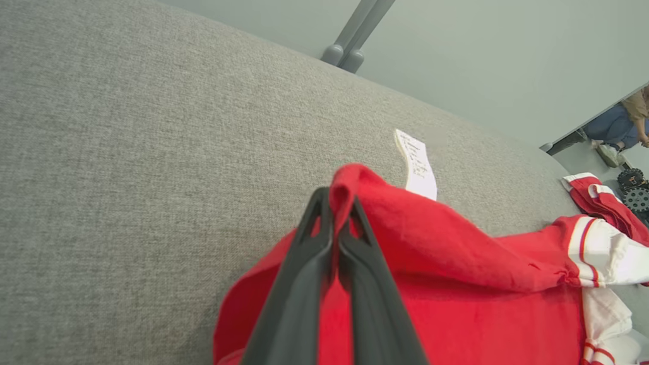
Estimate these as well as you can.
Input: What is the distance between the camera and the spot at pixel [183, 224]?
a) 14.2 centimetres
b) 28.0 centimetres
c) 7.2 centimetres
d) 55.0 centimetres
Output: a) 14.2 centimetres
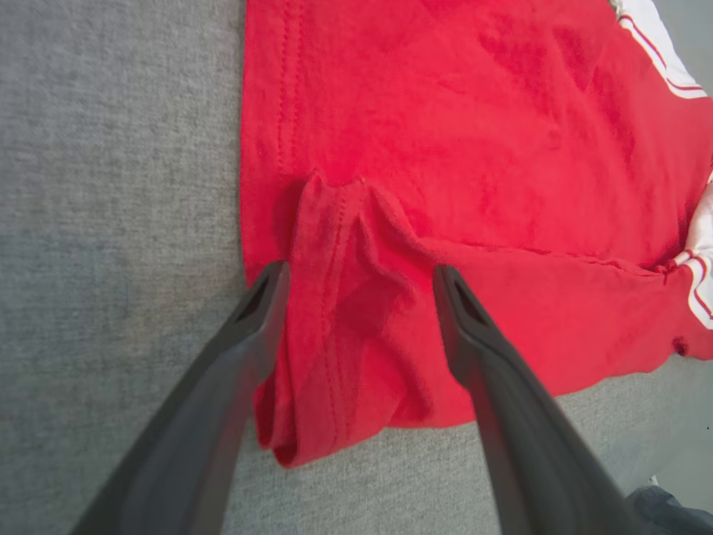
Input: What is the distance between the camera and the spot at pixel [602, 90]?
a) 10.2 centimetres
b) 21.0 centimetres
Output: b) 21.0 centimetres
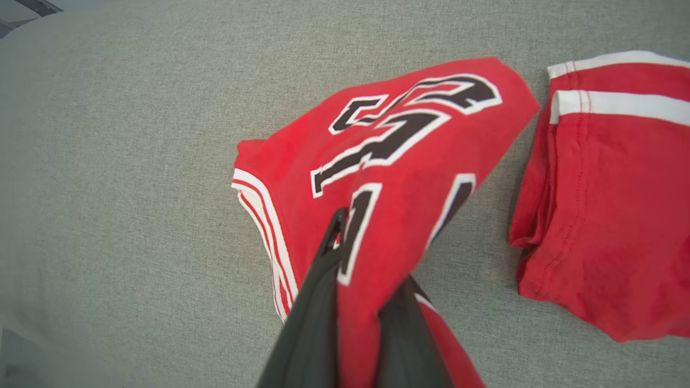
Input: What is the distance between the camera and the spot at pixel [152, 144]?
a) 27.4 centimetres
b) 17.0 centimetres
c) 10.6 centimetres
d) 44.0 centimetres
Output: a) 27.4 centimetres
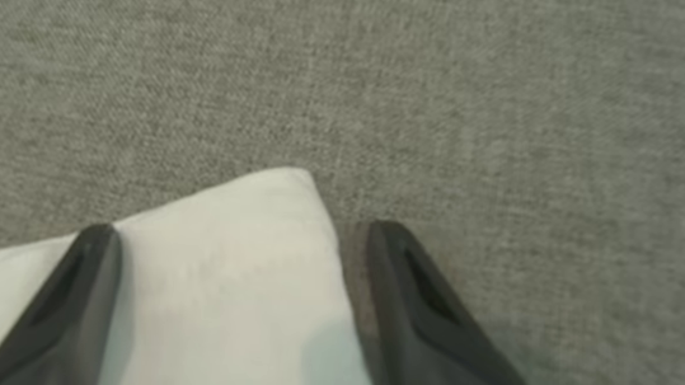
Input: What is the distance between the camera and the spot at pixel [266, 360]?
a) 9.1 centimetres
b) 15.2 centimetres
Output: a) 9.1 centimetres
